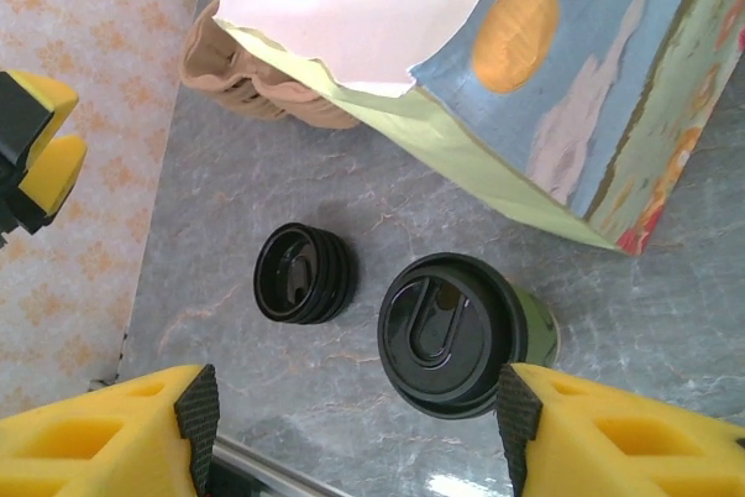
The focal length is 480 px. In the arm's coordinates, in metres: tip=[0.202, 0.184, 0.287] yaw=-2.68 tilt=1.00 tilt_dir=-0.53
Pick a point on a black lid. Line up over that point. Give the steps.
Black lid: pixel (446, 338)
Where the gripper would land: (648, 371)
Error right in the image ≈ -0.069 m
Error up in the image ≈ 0.019 m
Image right, in the arm's axes = (cos(yaw), sin(yaw)) = (cos(-2.68), sin(-2.68)) = (-0.895, -0.445)
Image up, in the arm's axes = (-sin(yaw), cos(yaw)) = (0.445, -0.895)
Move = error right * image right + error up * image up = -0.069 * (-0.895, -0.445) + 0.019 * (0.445, -0.895) = (0.070, 0.014) m
New position = tip + move = (0.202, 0.184) + (0.070, 0.014) = (0.272, 0.198) m
Distance to move = sqrt(0.070^2 + 0.014^2) = 0.071 m
Lined up before moving (within 0.02 m)? 0.071 >= 0.02, so no
